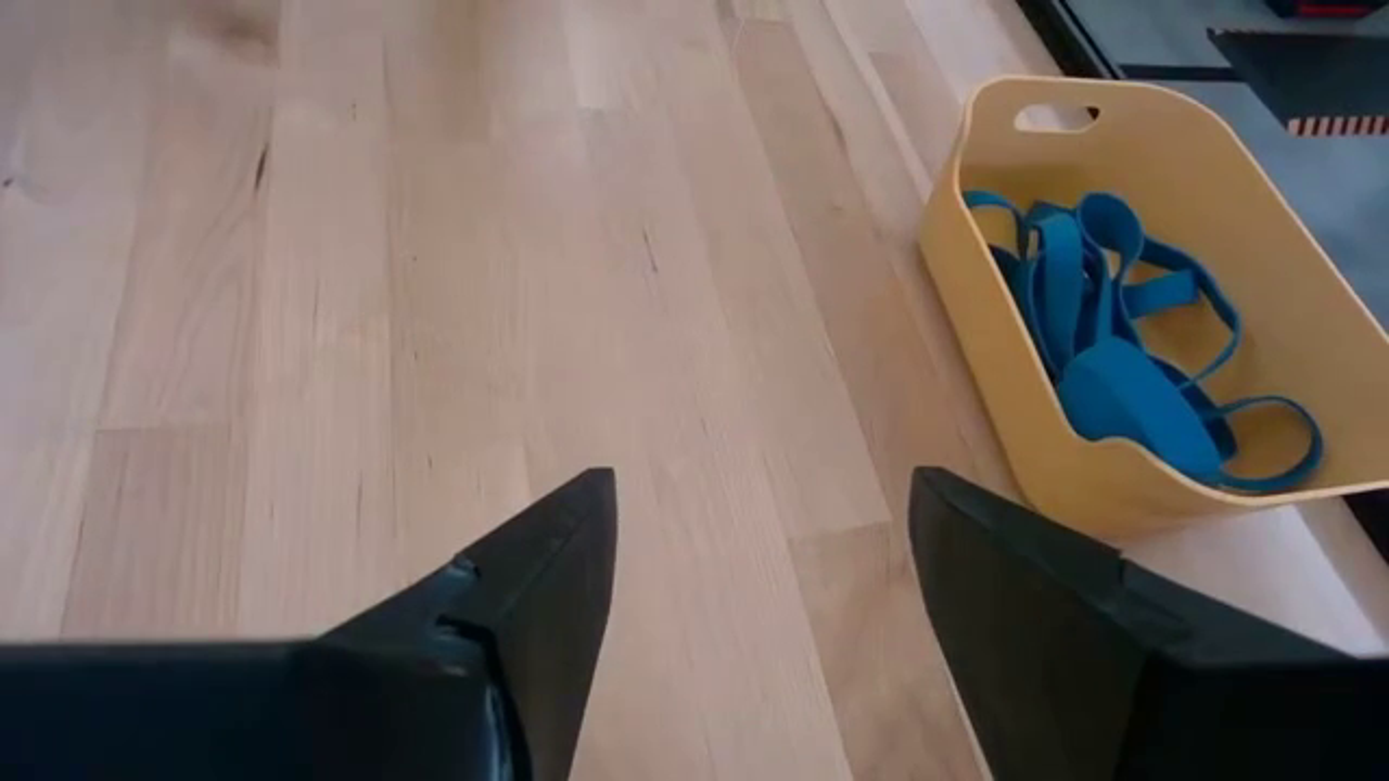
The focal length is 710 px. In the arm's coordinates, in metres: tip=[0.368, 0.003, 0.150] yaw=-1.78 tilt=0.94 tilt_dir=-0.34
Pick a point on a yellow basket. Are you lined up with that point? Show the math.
Yellow basket: pixel (1281, 293)
Spot straight below the gripper: (645, 681)
Gap right in the image ≈ 0.269 m
Gap up in the image ≈ 0.159 m
Image right, in the arm's axes = (cos(yaw), sin(yaw)) = (cos(-1.78), sin(-1.78)) = (-0.208, -0.978)
Image up, in the arm's axes = (-sin(yaw), cos(yaw)) = (0.978, -0.208)
Move = gap right × image right + gap up × image up = 0.269 × (-0.208, -0.978) + 0.159 × (0.978, -0.208) = (0.100, -0.296) m
New position = tip + move = (0.368, 0.003) + (0.100, -0.296) = (0.468, -0.293) m
Length of the move = √(0.100² + (-0.296)²) = 0.312 m
Lined up (within 0.02 m)? 0.312 ≥ 0.02, so no
